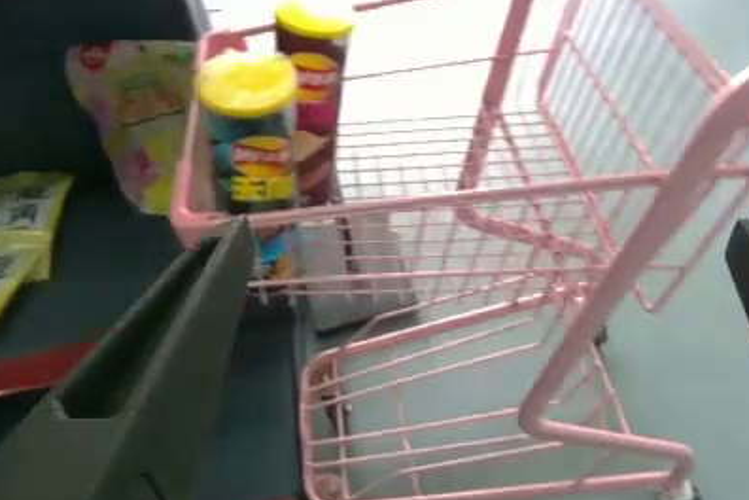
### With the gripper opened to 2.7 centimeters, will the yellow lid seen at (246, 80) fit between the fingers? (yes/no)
no

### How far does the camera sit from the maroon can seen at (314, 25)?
approx. 49.7 centimeters

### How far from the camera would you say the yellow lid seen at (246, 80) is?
approx. 42.0 centimeters

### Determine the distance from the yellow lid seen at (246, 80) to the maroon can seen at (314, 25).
approx. 10.6 centimeters

